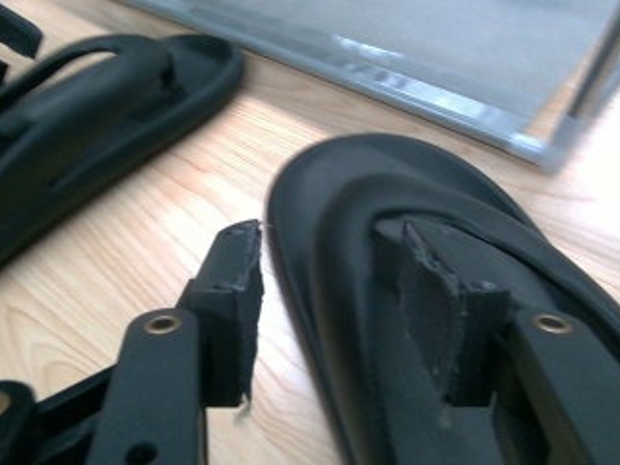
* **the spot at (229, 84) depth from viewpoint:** 11 inches
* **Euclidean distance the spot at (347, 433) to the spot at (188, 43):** 11 inches
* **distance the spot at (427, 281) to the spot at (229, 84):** 9 inches
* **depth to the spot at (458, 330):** 3 inches
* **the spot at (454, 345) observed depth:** 3 inches
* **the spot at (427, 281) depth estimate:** 3 inches
